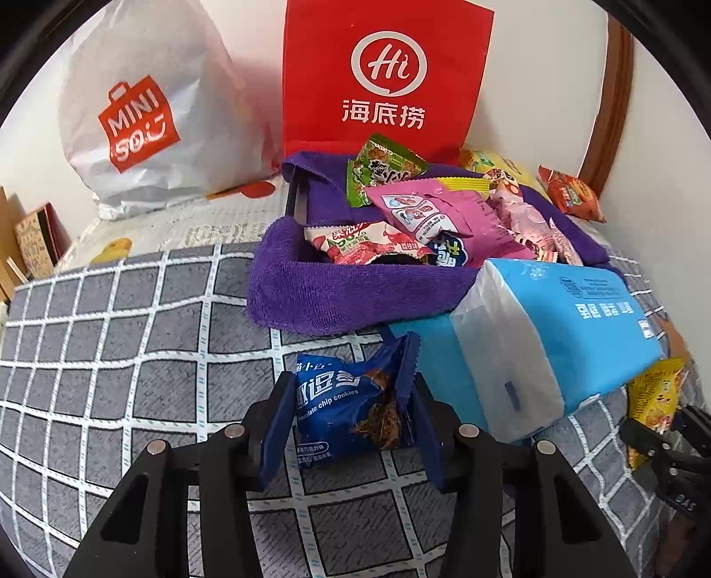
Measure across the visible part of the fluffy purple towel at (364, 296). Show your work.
Real span ≈ 11.1 cm
Opposite edges: (252, 265), (436, 316)
Span in the image = √((436 - 252)² + (316 - 265)²) = 191 px
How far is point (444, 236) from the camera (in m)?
0.163
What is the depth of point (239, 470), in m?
0.062
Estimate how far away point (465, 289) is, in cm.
14.8
